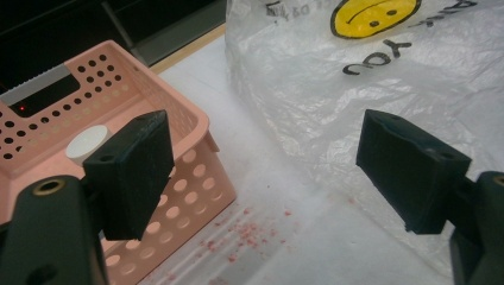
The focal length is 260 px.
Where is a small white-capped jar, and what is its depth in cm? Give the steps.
Location: (88, 143)
Opposite edges: (70, 157), (104, 126)
Apparent span = sqrt((104 - 70)^2 + (157 - 126)^2) = 46 px
True span ≈ 3.8 cm
Distance = focal length * true span / apparent span = 260 * 3.8 / 46 = 21.5 cm
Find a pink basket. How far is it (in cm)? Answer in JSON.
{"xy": [199, 127], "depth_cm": 14.8}
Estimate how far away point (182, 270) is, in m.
0.18
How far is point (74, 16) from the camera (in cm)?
88.2
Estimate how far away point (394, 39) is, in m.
0.30
